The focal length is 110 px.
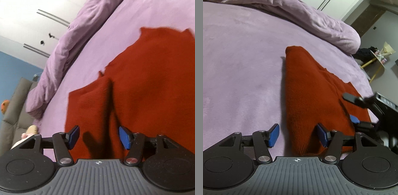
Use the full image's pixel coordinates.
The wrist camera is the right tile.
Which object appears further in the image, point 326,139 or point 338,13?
point 338,13

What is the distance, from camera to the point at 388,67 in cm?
157.4

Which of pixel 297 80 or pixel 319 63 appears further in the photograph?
pixel 319 63

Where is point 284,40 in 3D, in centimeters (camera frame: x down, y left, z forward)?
(-20.3, 5.7, 36.2)

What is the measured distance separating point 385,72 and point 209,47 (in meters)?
2.35

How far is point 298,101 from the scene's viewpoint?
15.8 centimetres

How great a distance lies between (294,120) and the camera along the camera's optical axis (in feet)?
0.49

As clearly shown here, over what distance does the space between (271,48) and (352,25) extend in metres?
3.75

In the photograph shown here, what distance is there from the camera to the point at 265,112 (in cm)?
17.5

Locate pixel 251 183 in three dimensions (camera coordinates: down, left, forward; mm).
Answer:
(42, 23, 38)

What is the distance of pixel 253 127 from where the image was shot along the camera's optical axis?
149 mm

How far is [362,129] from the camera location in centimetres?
21.3

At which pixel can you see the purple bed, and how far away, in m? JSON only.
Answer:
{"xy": [229, 67], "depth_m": 0.181}

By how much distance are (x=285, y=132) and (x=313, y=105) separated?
62 mm

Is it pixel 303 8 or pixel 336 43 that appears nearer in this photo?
pixel 303 8

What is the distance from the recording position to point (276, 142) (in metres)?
0.15

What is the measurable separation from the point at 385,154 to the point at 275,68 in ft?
0.83

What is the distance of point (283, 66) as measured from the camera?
270 millimetres
